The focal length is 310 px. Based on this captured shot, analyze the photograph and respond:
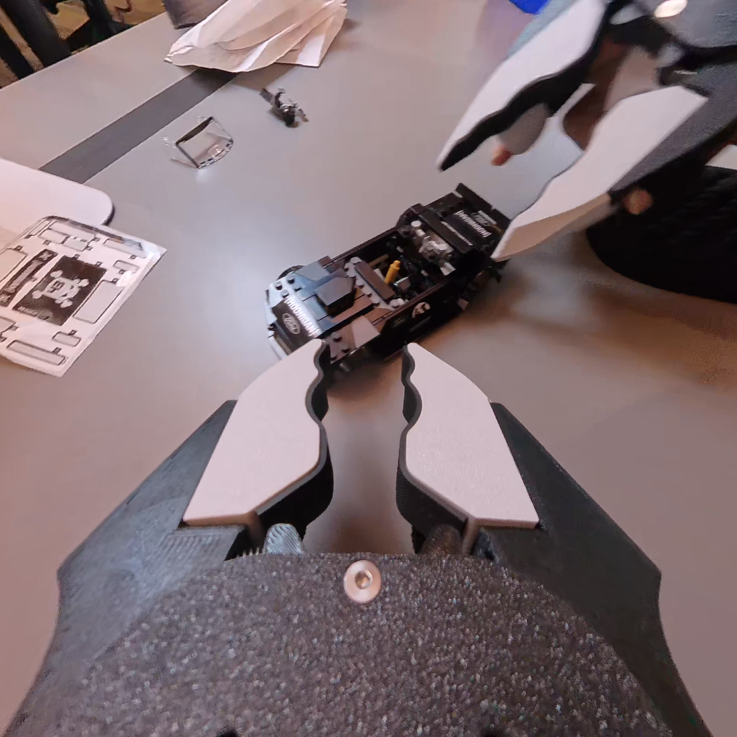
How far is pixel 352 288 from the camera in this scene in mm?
167

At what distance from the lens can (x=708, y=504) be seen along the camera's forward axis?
0.156m

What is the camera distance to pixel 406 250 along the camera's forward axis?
19.3cm

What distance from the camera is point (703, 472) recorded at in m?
0.162

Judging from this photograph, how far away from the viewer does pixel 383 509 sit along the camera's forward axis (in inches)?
6.05

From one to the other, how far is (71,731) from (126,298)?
0.760 ft

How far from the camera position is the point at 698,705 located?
0.404ft

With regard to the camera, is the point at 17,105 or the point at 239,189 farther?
the point at 17,105

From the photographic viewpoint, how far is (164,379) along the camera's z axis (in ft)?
0.598

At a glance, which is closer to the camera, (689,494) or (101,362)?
(689,494)

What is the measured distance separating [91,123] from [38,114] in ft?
0.190

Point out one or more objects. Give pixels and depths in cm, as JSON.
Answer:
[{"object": "sticker sheet", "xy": [60, 287], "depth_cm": 20.5}, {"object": "grey desk", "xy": [199, 399], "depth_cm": 17.7}, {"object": "black lego car", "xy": [382, 287], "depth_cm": 17.8}]

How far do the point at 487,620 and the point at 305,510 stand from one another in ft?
0.134

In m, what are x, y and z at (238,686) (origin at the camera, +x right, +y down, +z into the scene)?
(-0.016, 0.040, 0.039)

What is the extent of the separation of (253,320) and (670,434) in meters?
0.253

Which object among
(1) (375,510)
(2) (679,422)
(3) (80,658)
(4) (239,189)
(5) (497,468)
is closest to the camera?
(3) (80,658)

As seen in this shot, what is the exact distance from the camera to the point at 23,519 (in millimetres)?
149

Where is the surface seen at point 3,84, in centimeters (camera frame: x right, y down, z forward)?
(-175.0, -136.2, 148.2)
